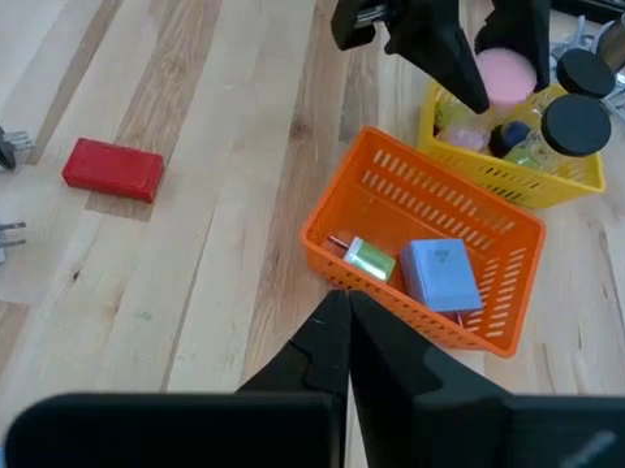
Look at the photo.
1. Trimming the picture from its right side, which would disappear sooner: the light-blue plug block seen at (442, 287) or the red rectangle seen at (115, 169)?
the light-blue plug block
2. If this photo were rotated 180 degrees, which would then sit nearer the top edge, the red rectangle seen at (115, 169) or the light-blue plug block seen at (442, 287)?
the light-blue plug block
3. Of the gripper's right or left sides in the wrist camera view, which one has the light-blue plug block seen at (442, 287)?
right
